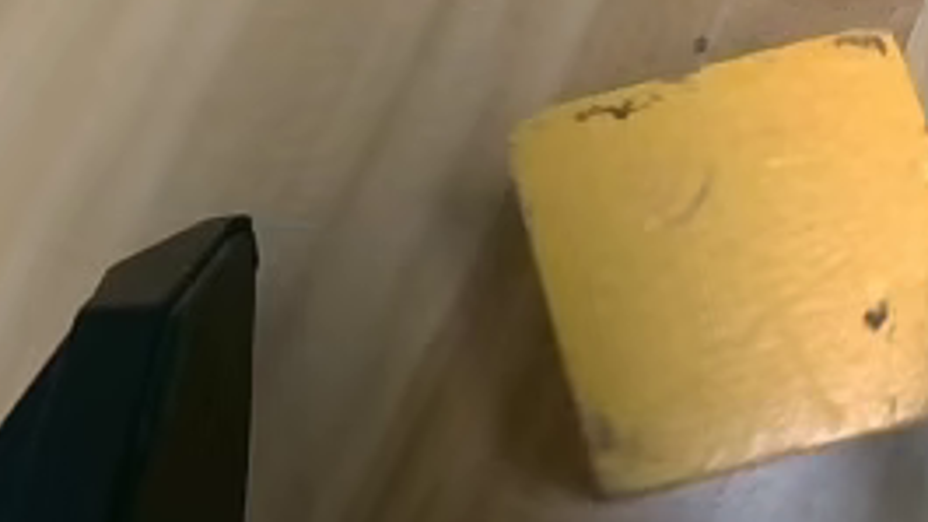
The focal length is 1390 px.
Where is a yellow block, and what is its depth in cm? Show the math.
Pixel: (761, 278)
Endpoints: (708, 69), (809, 448)
Size in pixels = √((809 − 708)² + (448 − 69)²) = 392 px
True size ≈ 3.7 cm
Distance = focal length × true size ÷ size in pixels = 1390 × 3.7 ÷ 392 = 13.1 cm
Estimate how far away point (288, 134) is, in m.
0.176
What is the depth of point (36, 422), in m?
0.091
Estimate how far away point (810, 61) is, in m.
0.135
